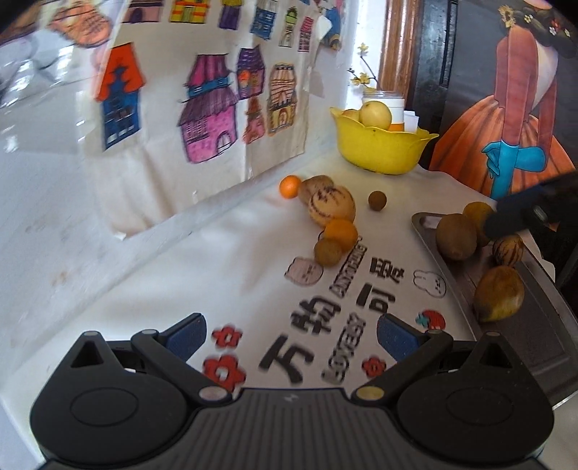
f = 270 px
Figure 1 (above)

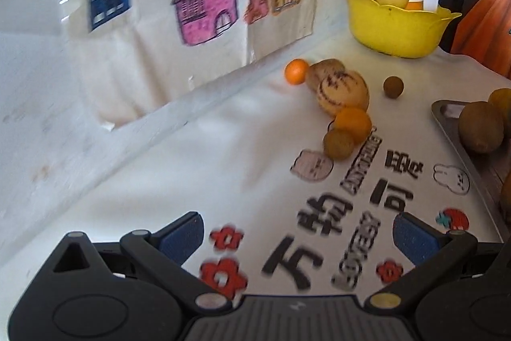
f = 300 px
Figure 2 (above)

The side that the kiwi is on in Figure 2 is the right.
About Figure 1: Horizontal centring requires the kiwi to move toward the left.
